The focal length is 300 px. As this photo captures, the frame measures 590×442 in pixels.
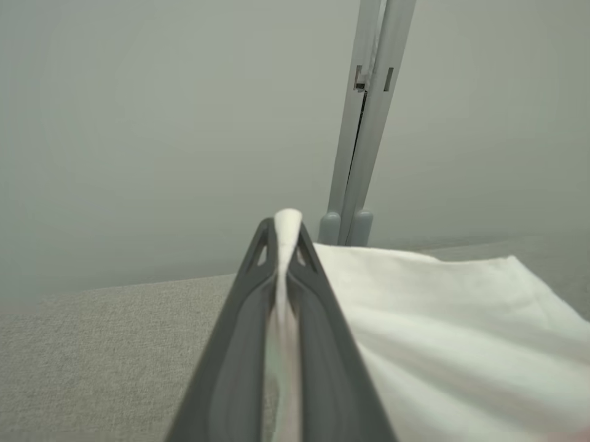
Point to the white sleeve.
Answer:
[463,331]

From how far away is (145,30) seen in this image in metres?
0.354

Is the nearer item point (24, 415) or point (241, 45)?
point (24, 415)

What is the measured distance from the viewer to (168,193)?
19.04 inches

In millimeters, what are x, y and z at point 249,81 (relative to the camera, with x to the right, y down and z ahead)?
(-64, -198, 414)

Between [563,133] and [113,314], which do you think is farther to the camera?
[563,133]

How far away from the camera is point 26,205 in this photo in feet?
1.473

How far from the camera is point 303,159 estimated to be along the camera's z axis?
19.68 inches

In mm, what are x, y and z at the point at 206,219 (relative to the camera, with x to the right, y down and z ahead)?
(-158, -3, 524)

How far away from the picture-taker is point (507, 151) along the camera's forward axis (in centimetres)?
55.6

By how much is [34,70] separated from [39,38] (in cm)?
4.3

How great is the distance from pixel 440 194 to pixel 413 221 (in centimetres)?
7.1

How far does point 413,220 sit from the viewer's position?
2.001 feet

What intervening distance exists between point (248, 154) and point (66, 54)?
0.275 meters

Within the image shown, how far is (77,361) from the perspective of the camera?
0.627 ft

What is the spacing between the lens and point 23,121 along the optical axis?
379mm

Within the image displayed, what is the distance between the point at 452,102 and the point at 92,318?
0.551 metres

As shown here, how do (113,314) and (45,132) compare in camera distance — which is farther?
(45,132)
